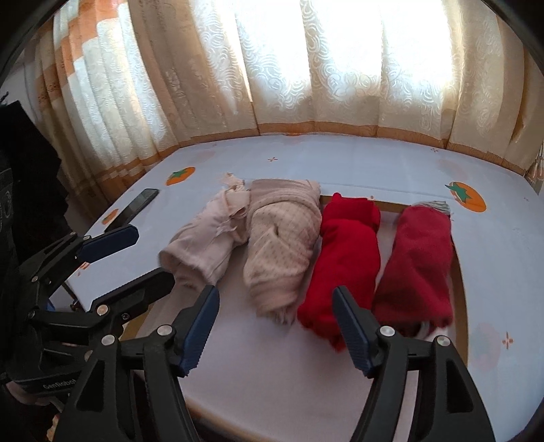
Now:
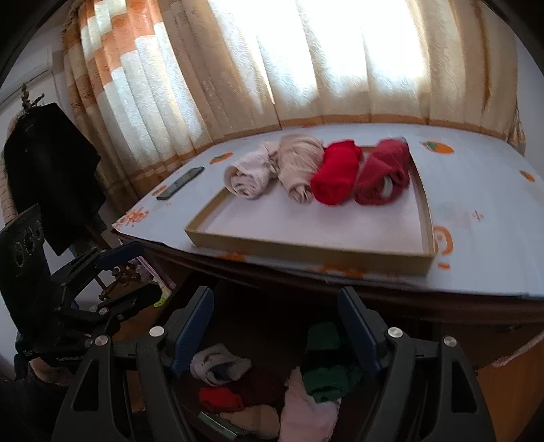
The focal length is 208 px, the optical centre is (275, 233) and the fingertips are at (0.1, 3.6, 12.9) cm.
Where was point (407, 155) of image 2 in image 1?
[451, 246]
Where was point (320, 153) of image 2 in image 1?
[315, 222]
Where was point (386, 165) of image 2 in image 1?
[429, 293]
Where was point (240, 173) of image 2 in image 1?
[182, 263]
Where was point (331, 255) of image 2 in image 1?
out of view
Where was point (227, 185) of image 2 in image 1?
[168, 267]
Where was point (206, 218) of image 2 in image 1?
[148, 312]
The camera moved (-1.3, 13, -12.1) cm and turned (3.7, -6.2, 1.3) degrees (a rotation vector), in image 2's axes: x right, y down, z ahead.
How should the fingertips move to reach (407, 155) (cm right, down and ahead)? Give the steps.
Same point in image 1: (451, 246)
Lens distortion: too large to triangulate
Depth by eye ≈ 24.2 cm
Right of the camera ≈ 19.2 cm
Down from the camera ≈ -11.3 cm
From the fingertips = (right, down, depth) - fingertips = (19.2, -11.3, 24.2) - (0.1, 3.6, 12.9) = (19.1, -14.9, 11.3) cm
Is that point where the fingertips would close? no
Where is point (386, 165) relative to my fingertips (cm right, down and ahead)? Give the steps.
Same point in image 1: (429, 293)
Lens distortion: too large to triangulate
Depth by eye ≈ 21.6 cm
Right of the camera ≈ 13.4 cm
Down from the camera ≈ -8.2 cm
From the fingertips = (right, down, depth) - fingertips = (13.4, -8.2, 21.6) - (0.1, 3.6, 12.9) = (13.3, -11.8, 8.7) cm
Is that point where the fingertips would close? no
